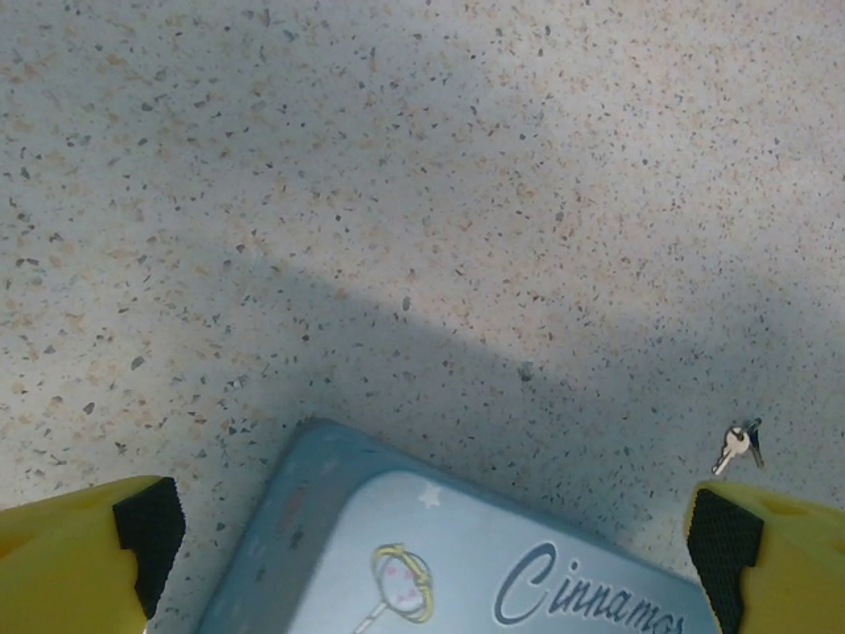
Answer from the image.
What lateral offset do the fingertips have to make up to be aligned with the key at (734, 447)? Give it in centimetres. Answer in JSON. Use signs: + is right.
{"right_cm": 17}
